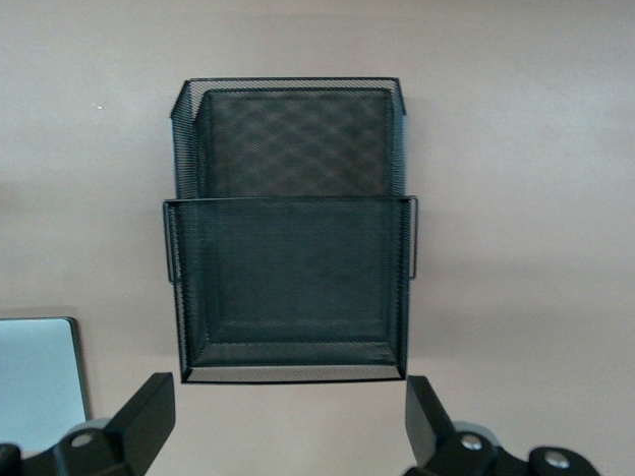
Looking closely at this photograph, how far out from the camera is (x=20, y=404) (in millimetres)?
591

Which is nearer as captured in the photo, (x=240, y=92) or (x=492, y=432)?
(x=240, y=92)

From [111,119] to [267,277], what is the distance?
11.72 inches

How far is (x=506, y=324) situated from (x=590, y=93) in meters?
0.335

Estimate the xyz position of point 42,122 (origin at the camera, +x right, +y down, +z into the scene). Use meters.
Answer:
(-0.369, -0.155, 0.527)

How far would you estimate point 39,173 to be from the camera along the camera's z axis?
53.8cm

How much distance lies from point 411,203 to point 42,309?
54.4 centimetres

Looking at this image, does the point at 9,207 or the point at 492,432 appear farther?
the point at 492,432

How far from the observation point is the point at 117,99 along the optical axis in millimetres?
522

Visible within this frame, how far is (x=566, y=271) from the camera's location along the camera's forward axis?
556 millimetres

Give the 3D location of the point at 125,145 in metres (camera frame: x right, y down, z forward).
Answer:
(-0.259, -0.125, 0.532)

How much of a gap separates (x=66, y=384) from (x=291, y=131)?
1.642 feet

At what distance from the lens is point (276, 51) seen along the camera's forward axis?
20.12 inches

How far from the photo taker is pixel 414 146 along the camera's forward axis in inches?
20.87

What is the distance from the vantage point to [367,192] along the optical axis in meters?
0.541

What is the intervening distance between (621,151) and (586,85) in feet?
0.333

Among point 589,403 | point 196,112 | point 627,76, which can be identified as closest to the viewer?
point 196,112

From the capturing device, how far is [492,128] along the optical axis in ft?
1.722

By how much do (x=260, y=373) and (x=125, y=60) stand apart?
43.3 cm

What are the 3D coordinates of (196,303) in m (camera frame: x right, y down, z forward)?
(-0.142, 0.078, 0.465)

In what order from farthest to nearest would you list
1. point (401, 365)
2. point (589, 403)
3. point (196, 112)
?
point (589, 403)
point (196, 112)
point (401, 365)

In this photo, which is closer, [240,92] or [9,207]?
[240,92]

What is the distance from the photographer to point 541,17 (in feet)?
1.646
